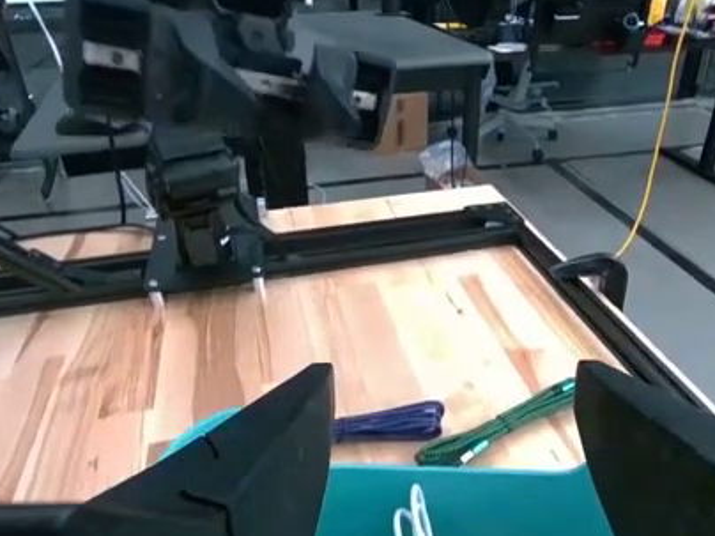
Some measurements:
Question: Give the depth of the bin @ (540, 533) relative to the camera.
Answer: It's roughly 33.7 cm from the lens.

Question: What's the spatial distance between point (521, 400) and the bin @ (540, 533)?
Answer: I get 14.0 cm.

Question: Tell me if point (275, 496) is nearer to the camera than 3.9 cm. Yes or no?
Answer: no

